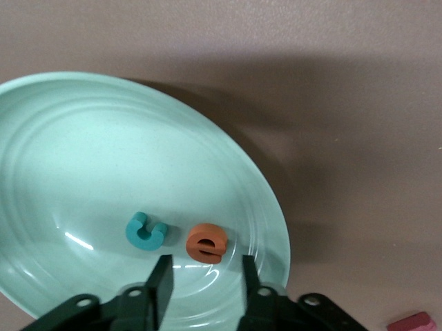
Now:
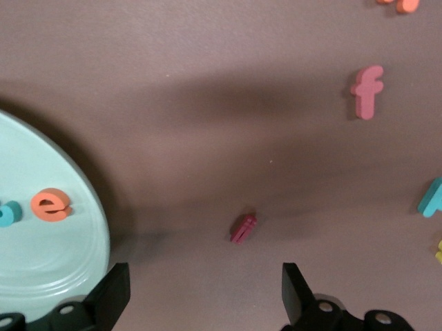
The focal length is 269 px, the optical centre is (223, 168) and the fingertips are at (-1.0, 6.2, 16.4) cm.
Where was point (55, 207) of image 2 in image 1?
[213, 250]
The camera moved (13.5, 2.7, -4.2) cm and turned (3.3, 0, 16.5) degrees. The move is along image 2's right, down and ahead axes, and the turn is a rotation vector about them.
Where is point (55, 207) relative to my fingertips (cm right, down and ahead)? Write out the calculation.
In image 1: (213, 250)
Lens distortion: small
With the camera's turn undone = (213, 250) rotated by (-3.3, 0, -16.5) degrees = (239, 266)
Parallax in x = 239 − 55 = 184 px
Pixels from centre = 239 − 223 = 16 px
Depth = (focal length × move right − pixels from centre × move ahead) ÷ parallax = (269 × 13.5 − 16 × (-4.2)) ÷ 184 = (3631.5 − (-67.2)) ÷ 184 = 3698.7 ÷ 184 = 20.1 cm
Right of the camera ≈ -12.7 cm
Down from the camera ≈ 3.0 cm
Offset = (right, down, depth) − fingertips = (-12.7, 3.0, 20.1) − (-1.0, 6.2, 16.4) = (-11.7, -3.2, 3.7) cm
Between the fingers? no
